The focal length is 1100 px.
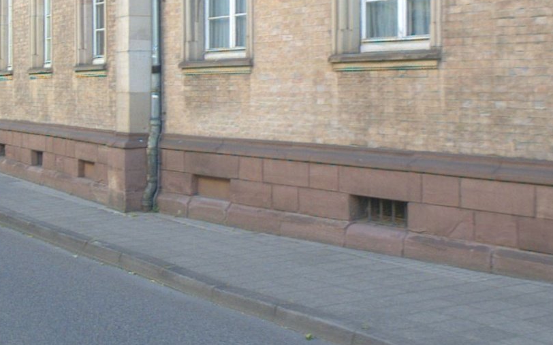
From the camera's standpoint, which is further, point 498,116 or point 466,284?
point 498,116

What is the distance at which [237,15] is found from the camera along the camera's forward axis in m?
12.8

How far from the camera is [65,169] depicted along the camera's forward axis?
54.7ft

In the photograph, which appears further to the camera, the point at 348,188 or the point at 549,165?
the point at 348,188

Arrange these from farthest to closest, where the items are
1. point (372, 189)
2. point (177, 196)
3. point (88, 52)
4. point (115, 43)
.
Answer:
point (88, 52) > point (115, 43) > point (177, 196) > point (372, 189)

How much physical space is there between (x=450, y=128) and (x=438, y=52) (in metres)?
0.66

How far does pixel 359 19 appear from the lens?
1090 cm

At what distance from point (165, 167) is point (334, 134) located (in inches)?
130

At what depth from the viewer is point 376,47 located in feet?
35.3

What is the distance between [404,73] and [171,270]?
8.95 feet

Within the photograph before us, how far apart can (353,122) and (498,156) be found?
1927 mm

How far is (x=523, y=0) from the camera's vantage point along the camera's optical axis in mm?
8927

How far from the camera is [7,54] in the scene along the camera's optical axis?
21.2m

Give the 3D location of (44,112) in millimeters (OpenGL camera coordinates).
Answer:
(-3859, 950, -18142)

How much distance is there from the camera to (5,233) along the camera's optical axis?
13293mm

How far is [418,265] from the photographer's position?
949 centimetres

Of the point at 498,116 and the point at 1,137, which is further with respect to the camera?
the point at 1,137

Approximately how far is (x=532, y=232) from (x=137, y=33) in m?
6.51

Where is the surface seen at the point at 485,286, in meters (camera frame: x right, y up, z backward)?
(1.57, -0.81, -8.44)

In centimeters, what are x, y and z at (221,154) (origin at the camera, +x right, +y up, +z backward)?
(-63, 20, -1261)

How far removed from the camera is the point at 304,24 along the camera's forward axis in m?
11.3

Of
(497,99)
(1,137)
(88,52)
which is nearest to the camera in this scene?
(497,99)

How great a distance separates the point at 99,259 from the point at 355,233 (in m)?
2.67
